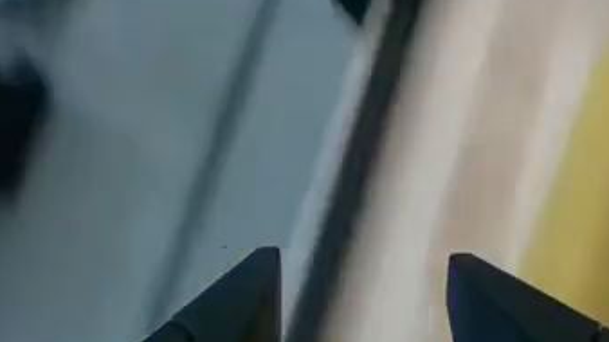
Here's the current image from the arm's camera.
> Which is further into the scene, the spot at [568, 337] or the spot at [545, 9]?
The spot at [545, 9]
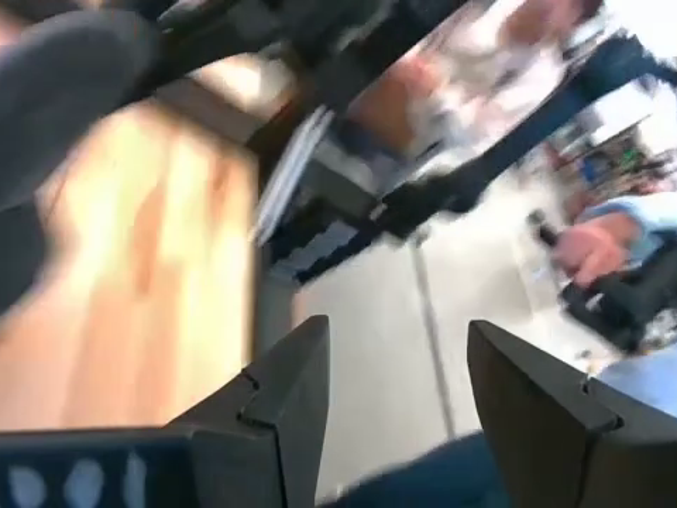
> Which is further into the scene, the spot at [51, 370] or the spot at [402, 242]?
The spot at [402, 242]
